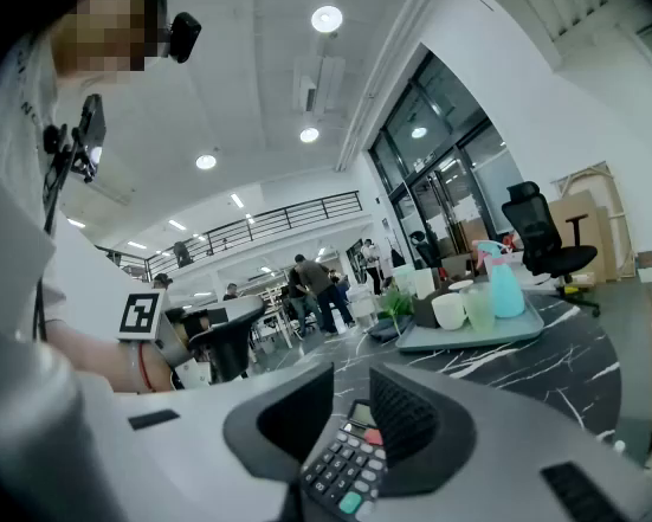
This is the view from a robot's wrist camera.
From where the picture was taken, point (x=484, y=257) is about 34.8cm away.
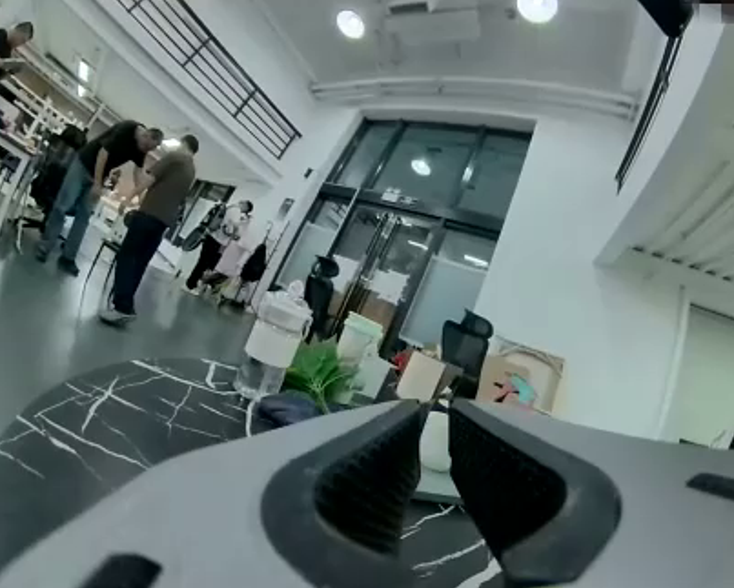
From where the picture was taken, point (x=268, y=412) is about 39.8cm away.
